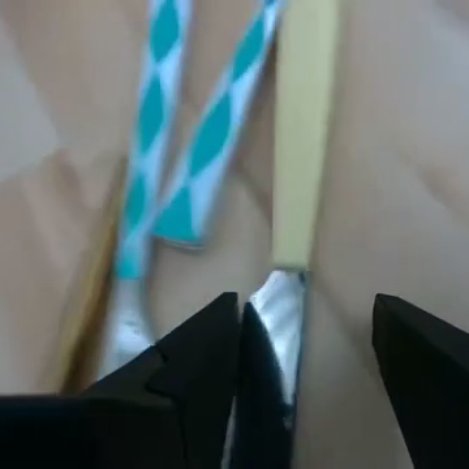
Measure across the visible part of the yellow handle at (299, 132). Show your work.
Real size ≈ 1.2 cm
Opposite edges: (275, 131), (327, 135)
Size in the image = √((327 − 275)² + (135 − 131)²) = 52 px
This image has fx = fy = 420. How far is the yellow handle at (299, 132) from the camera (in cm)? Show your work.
Distance from the camera = focal length × real size ÷ size in the image = 420 × 1.2 ÷ 52 = 9.7 cm
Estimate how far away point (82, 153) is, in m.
0.106
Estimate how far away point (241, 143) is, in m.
0.103
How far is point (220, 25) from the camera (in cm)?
11.7
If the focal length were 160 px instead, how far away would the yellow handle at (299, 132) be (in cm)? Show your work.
Distance from the camera = focal length × real size ÷ size in the image = 160 × 1.2 ÷ 52 = 3.7 cm
